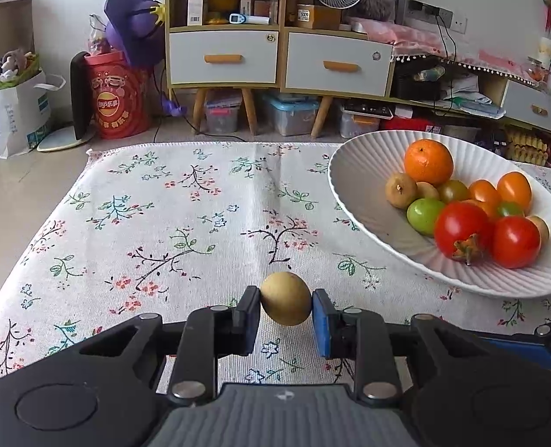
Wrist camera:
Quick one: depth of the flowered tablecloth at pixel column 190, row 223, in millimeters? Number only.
236
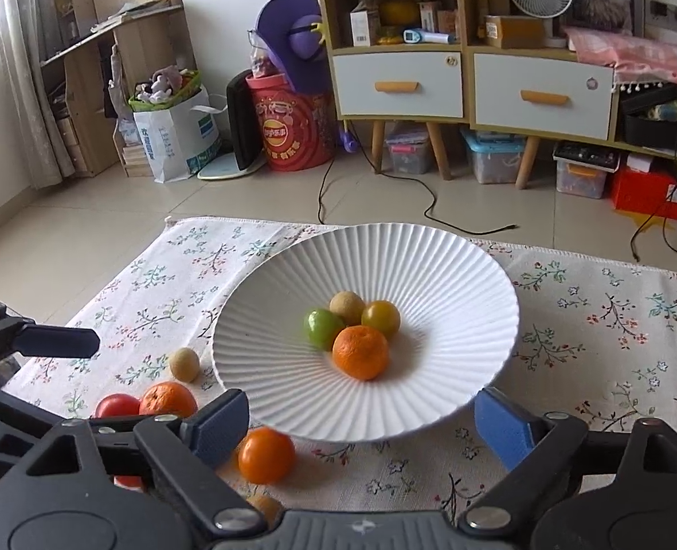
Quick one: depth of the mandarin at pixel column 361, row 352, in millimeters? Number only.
266
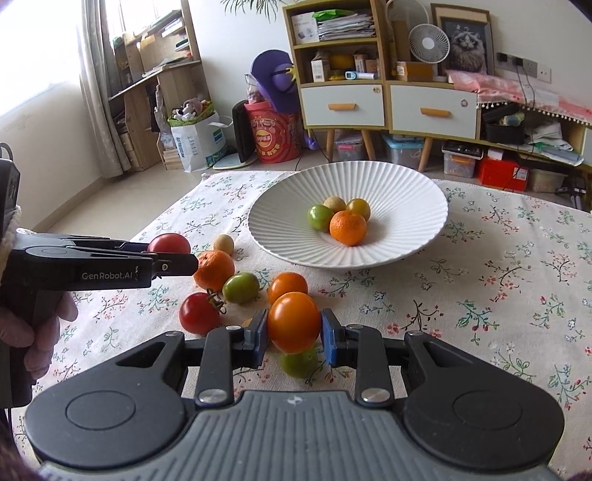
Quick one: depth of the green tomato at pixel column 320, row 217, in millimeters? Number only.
291
